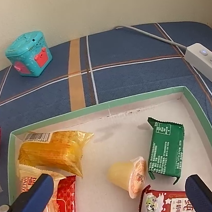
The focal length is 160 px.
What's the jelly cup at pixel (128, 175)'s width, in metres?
0.040 m or so.
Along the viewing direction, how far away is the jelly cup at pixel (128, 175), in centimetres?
Roughly 15.9 cm.
